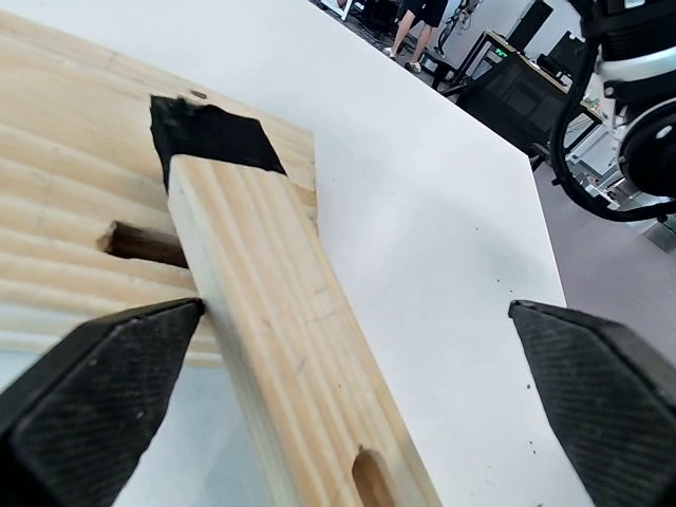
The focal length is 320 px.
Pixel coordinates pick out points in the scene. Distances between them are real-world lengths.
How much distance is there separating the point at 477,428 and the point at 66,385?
167 millimetres

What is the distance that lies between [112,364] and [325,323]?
54 mm

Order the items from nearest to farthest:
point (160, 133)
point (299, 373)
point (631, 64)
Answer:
point (299, 373)
point (160, 133)
point (631, 64)

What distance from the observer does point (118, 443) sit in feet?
0.212

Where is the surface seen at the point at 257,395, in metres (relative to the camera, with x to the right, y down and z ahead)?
(-0.024, 0.030, 0.083)

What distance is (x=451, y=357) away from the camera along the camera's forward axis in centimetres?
18.5

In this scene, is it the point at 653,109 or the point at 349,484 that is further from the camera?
the point at 653,109

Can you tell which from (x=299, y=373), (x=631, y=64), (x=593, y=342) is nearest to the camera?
(x=593, y=342)

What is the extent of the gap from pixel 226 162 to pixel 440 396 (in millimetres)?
146

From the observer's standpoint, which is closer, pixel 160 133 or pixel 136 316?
pixel 136 316

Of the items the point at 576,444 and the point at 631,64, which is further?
the point at 631,64

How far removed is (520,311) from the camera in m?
0.092

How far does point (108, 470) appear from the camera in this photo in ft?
0.203

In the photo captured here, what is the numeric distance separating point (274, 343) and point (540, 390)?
72 millimetres

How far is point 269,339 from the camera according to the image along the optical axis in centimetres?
8.8

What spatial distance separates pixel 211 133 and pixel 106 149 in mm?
42

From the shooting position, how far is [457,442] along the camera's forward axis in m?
0.153

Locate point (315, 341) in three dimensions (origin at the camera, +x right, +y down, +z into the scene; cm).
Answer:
(-1.0, 1.8, 9.4)

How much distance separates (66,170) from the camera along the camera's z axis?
11.0 centimetres

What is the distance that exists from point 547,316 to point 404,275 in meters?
0.131

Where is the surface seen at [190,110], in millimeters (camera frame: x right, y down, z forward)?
(-62, -66, 125)

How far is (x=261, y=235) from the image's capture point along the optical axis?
0.349 feet

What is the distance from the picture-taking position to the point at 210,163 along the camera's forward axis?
111mm
